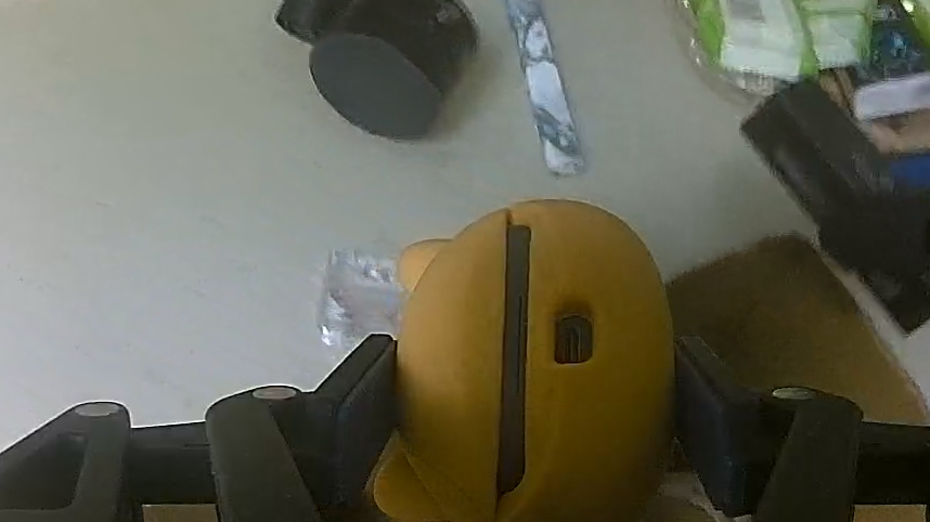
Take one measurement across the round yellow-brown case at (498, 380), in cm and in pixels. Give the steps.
Real size ~ 4.8 cm
Edges: (396, 367), (671, 403)
Size in the image = sqrt((671 - 396)**2 + (403 - 367)**2) = 277 px
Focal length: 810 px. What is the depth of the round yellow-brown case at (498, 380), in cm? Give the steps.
Distance = focal length * real size / size in the image = 810 * 4.8 / 277 = 14.0 cm
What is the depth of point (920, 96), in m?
0.379
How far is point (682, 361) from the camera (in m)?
0.135
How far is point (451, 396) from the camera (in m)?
0.130
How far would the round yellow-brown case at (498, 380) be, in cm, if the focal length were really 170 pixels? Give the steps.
Distance = focal length * real size / size in the image = 170 * 4.8 / 277 = 2.9 cm
